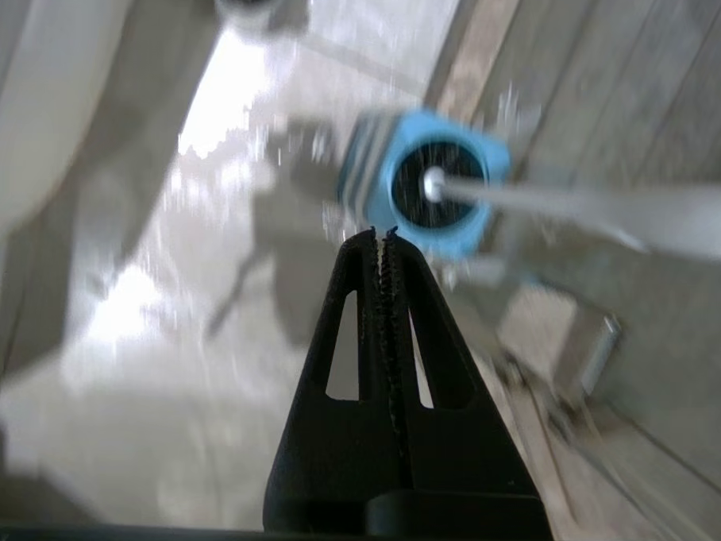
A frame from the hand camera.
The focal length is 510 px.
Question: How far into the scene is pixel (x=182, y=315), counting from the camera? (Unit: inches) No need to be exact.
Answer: About 23 in.

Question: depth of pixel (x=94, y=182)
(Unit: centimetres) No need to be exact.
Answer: Its depth is about 52 cm.

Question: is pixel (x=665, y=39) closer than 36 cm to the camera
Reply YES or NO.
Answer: NO

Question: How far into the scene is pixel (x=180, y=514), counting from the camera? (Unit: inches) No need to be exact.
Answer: I'd say 25 in.

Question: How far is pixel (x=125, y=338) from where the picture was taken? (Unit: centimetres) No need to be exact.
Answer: 57 cm from the camera.

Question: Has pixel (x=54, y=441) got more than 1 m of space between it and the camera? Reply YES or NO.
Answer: NO

